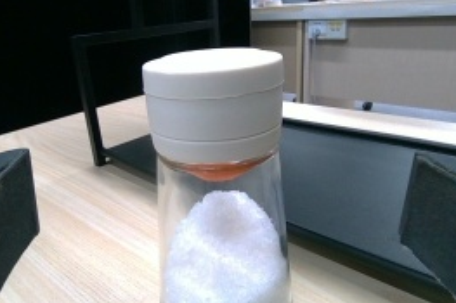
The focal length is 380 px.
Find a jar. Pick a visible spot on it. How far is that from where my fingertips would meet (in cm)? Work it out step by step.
Where the fingertips would meet: pixel (211, 157), depth ≈ 11.2 cm
Jar: pixel (210, 87), depth ≈ 13.2 cm
Forward = object depth − fingertip depth = 13.2 − 11.2 = 2.0 cm
Right of the fingertips ≈ 0.1 cm
Down from the fingertips ≈ -2.3 cm
Total distance = √(forward² + right² + down²) = √(2.0² + 0.1² + (-2.3)²) = 3.0 cm
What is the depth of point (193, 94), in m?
0.134
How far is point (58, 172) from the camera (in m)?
0.411
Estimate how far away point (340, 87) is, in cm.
168.1
